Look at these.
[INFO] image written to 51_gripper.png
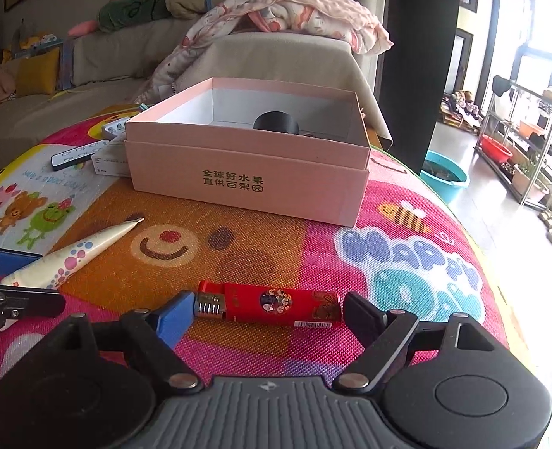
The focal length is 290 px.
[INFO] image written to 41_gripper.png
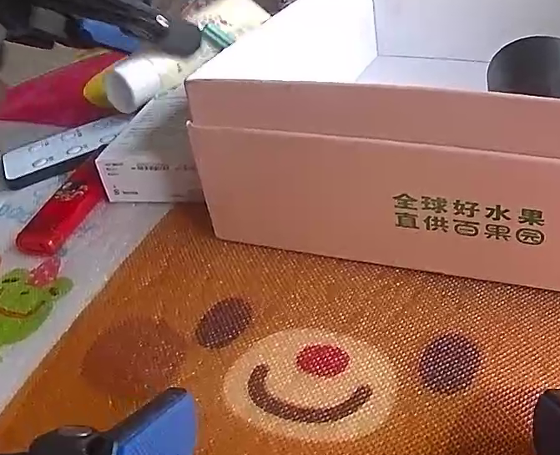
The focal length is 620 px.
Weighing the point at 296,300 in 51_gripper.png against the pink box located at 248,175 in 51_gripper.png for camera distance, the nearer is the point at 296,300 in 51_gripper.png.
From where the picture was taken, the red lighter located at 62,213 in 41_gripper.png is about 27.1 centimeters away.
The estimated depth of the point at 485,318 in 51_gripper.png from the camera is 16.9 centimeters.
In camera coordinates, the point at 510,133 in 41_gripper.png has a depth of 16.6 centimeters.
